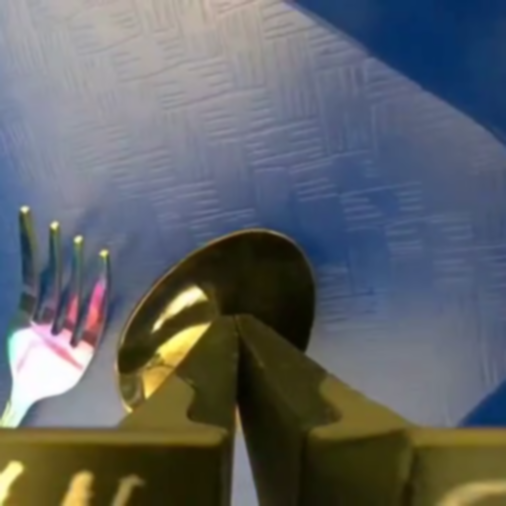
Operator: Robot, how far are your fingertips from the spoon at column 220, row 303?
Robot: 9 mm
